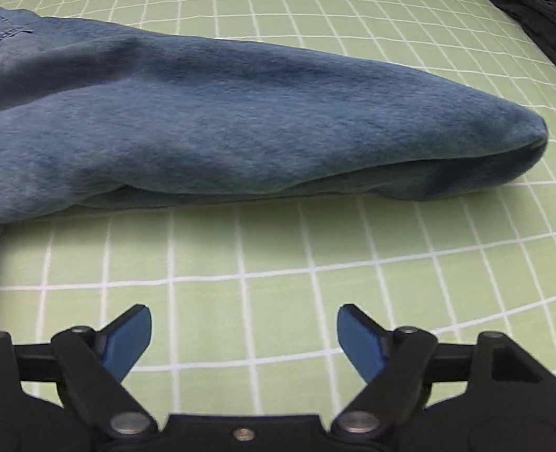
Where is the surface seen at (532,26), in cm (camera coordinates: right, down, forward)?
(36.0, -26.9, 40.3)

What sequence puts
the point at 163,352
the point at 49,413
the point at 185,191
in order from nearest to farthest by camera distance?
the point at 49,413
the point at 163,352
the point at 185,191

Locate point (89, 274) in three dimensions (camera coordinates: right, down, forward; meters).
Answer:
(-0.101, 0.027, 0.192)

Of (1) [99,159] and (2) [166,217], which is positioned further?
(2) [166,217]

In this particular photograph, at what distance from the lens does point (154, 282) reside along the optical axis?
7.62 inches

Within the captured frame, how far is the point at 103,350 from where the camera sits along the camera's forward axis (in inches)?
3.30

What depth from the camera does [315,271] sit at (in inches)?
8.12

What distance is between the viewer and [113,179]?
0.613 feet

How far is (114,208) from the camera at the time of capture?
21.5cm

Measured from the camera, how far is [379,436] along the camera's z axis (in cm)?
5.4

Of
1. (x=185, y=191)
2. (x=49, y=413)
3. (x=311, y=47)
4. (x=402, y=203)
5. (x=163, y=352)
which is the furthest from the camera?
(x=311, y=47)

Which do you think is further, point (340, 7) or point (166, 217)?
point (340, 7)

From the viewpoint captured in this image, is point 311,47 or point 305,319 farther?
point 311,47

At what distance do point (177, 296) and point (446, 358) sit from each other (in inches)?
5.57

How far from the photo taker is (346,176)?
214mm

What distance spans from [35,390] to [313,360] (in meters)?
0.134

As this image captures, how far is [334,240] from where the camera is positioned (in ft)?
0.713

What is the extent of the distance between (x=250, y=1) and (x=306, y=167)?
11.00 inches

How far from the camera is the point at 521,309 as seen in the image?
0.665 ft

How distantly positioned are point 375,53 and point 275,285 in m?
0.248

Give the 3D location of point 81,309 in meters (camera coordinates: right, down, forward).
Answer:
(-0.101, 0.044, 0.181)

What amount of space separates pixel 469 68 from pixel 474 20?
0.475ft
